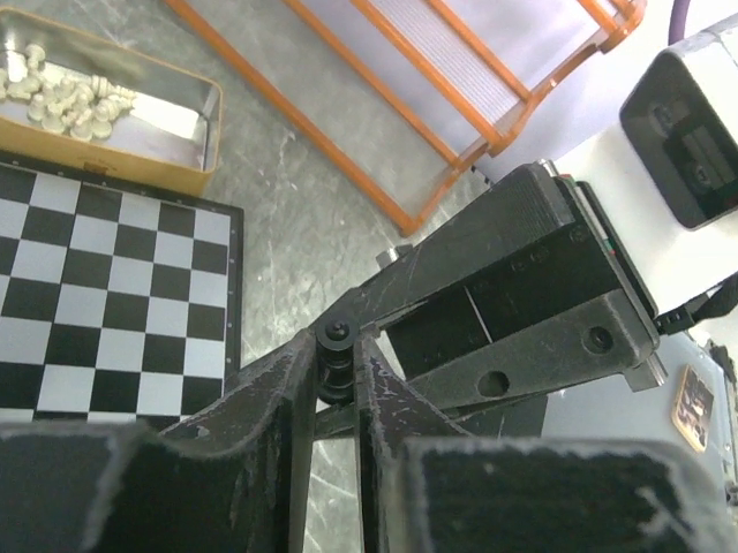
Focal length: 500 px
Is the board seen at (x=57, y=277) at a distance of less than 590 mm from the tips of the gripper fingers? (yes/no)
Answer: Yes
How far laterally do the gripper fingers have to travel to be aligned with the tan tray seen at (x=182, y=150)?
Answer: 172 mm to the left
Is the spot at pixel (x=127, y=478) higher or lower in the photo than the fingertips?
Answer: Lower
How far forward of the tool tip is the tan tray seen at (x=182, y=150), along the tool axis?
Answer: About 334 mm
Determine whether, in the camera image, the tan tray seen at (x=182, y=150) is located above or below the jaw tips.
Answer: Above
